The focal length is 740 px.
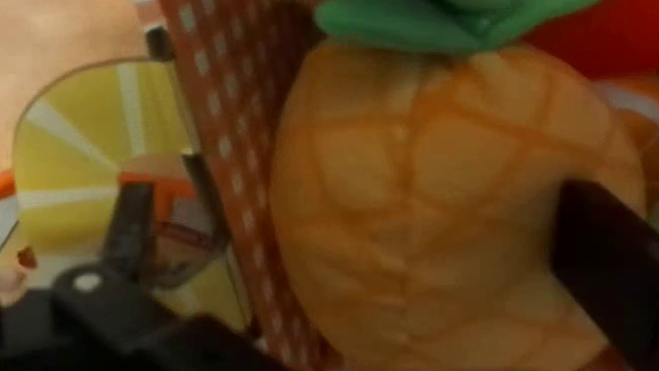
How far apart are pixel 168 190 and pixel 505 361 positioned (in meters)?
0.087

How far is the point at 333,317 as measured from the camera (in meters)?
0.180

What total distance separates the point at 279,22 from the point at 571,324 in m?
0.101

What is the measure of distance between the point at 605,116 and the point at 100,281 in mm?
115

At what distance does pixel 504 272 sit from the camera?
17.2cm

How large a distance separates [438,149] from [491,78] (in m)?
0.018

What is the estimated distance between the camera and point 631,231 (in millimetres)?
144

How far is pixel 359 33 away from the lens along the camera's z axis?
0.143 metres

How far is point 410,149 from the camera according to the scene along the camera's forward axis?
0.159 m

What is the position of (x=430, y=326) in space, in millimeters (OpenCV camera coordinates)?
(22, 31, 176)

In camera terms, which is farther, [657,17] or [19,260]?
[19,260]

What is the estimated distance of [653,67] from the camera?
0.197 meters

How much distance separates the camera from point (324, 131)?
16.5 centimetres

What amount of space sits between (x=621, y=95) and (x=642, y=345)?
0.082 metres

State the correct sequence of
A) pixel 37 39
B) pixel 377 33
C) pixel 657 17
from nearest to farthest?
pixel 377 33 → pixel 657 17 → pixel 37 39

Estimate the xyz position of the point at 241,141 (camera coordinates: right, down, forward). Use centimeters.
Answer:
(-2.1, -1.0, 17.5)

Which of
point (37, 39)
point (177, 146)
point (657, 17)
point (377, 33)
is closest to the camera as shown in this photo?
point (377, 33)

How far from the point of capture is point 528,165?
0.532ft

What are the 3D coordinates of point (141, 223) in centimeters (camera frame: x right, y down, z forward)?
(-3.5, 0.7, 13.4)

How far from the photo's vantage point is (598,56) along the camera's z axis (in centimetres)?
19.2

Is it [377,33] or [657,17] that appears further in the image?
[657,17]

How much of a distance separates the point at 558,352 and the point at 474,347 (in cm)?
2.1

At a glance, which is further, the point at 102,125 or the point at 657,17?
the point at 657,17
